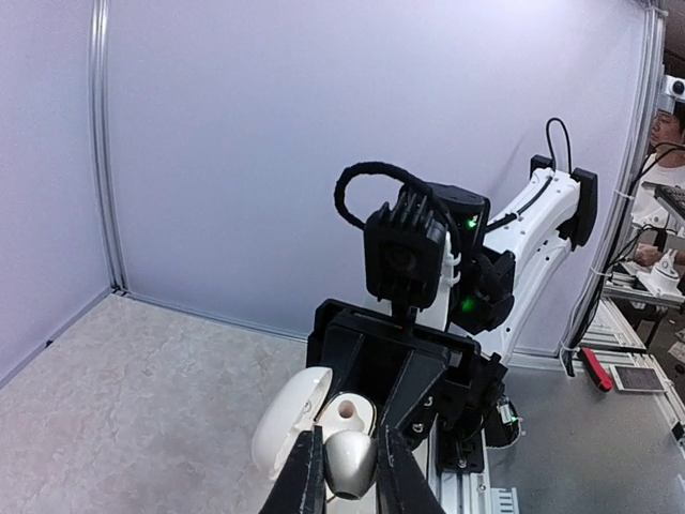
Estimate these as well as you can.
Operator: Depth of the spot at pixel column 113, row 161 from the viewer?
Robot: 69.2cm
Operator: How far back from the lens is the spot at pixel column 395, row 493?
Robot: 6.3cm
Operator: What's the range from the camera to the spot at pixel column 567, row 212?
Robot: 38.7cm
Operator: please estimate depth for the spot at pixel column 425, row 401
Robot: 17.1cm
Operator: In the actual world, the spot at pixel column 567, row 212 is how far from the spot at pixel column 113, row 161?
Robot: 82.8cm
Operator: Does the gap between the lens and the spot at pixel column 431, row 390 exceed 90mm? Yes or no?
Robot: yes
